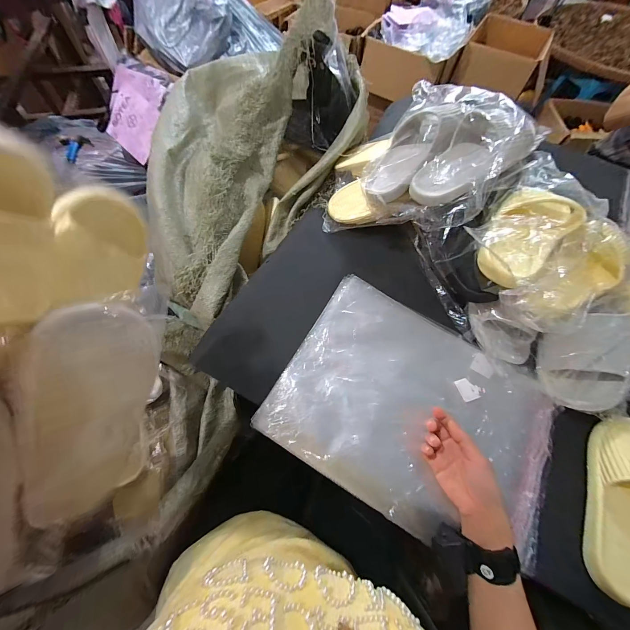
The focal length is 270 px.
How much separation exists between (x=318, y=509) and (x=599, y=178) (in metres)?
1.402

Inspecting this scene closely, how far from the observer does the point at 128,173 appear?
3.599 ft

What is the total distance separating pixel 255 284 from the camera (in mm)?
555

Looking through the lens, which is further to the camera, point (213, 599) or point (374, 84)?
point (374, 84)

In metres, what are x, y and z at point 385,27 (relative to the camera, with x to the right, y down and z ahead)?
(0.416, -1.693, 1.610)

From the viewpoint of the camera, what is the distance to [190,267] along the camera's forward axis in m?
0.537

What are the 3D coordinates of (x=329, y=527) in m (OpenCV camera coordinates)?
(0.031, 0.453, 0.583)

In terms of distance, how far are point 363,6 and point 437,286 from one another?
2.359 metres

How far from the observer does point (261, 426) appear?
1.315 ft

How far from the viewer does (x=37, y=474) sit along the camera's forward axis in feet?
0.892

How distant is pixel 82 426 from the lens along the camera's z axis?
0.922 ft

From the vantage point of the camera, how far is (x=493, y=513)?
0.342 meters

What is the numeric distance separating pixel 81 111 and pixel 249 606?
2.554m

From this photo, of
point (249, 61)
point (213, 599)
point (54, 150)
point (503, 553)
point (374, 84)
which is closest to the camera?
point (213, 599)

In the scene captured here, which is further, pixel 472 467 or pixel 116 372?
pixel 472 467

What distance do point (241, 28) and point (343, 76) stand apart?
97.4 centimetres

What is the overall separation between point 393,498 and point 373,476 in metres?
0.037

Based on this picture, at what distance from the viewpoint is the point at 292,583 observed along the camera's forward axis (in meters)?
0.232

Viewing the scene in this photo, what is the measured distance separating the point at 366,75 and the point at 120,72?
1363mm

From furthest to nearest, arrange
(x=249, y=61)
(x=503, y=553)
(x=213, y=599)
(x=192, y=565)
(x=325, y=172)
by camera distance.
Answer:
(x=249, y=61) → (x=325, y=172) → (x=192, y=565) → (x=503, y=553) → (x=213, y=599)

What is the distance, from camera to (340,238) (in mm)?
601

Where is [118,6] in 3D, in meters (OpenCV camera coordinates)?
(-0.856, -1.343, 1.189)
